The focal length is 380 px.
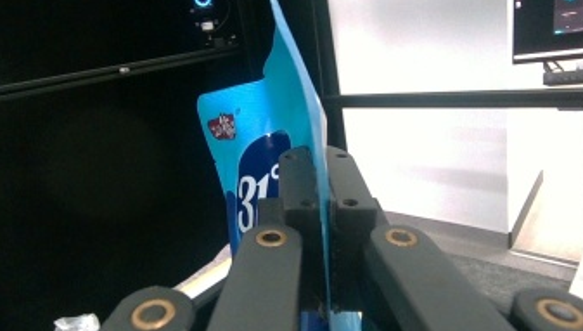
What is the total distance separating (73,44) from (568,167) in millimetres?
2383

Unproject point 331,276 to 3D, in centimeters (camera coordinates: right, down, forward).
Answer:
(0.9, 2.4, 8.3)

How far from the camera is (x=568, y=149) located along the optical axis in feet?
6.572

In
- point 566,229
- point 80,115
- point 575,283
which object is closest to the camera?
point 80,115

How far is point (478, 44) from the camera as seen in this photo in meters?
1.438

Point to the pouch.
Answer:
(284, 122)

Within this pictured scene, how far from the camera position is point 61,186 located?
114.5 cm

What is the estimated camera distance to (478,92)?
3.219 feet

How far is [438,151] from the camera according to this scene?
1.698 metres

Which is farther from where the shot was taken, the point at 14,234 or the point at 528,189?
the point at 528,189

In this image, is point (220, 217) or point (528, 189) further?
point (528, 189)

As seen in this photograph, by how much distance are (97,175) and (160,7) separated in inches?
24.25

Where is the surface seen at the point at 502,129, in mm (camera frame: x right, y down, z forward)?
(831, -144, 1496)

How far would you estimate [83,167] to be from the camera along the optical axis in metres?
1.183

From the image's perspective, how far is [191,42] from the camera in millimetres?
1388

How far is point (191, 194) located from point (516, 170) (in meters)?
1.378

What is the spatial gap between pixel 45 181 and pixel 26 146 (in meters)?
0.117

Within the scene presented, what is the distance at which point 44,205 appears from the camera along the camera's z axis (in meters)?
1.117
